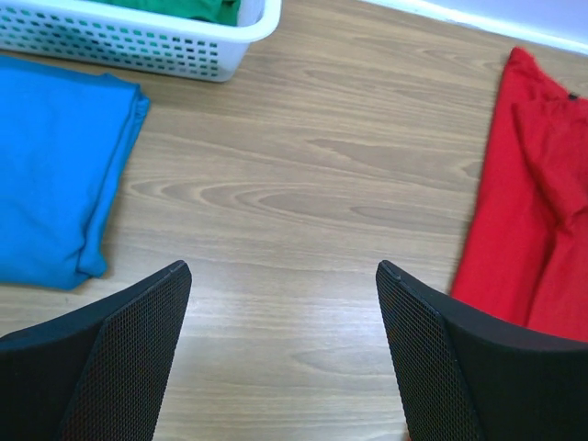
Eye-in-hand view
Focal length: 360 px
<question>From the camera's point of view, is point 52,186 or point 523,296 farther away?</question>
<answer>Point 523,296.</answer>
<question>Depth comparison between point 546,79 and point 548,291: which is farther?</question>
<answer>Point 546,79.</answer>
<question>In this picture, how far from the camera is point 251,288?</question>
<answer>12.9 inches.</answer>
<question>I'd like the distance from the camera to point 287,413.</question>
<answer>11.9 inches.</answer>
<question>Compute the norm of the vector from point 546,79 to point 548,291.</question>
<answer>11.9 inches.</answer>
